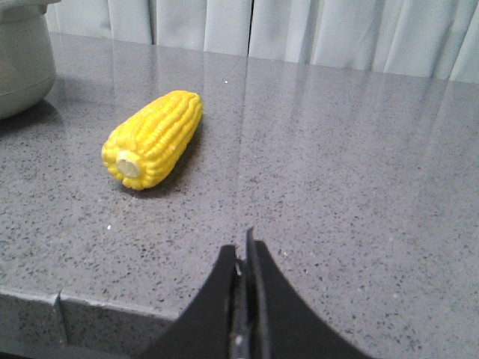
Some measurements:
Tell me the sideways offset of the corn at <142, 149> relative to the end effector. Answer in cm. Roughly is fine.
left 7 cm
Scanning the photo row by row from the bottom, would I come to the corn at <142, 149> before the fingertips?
no
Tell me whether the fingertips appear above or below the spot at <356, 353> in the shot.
above
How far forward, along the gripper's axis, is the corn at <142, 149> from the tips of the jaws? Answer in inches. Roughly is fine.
~6 in
